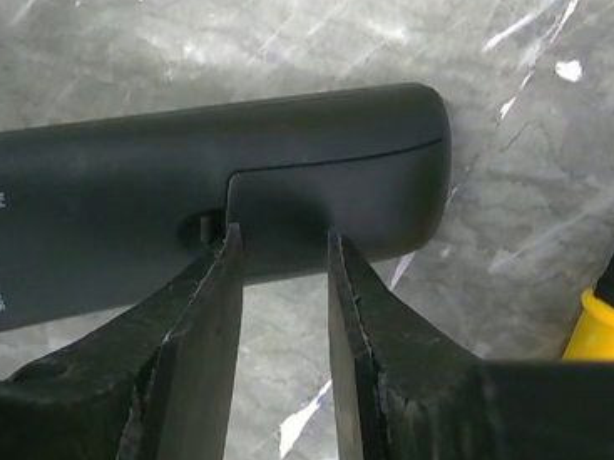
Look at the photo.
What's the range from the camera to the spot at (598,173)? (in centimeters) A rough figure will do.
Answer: It's 18 cm away.
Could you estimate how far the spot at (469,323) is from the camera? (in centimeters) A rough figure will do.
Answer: Depth: 20 cm.
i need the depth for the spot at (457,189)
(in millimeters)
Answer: The depth is 188 mm.
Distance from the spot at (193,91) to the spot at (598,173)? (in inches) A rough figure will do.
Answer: 5 in
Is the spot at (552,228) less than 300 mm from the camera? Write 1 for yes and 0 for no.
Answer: 1
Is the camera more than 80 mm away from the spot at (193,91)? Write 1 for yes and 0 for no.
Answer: 1
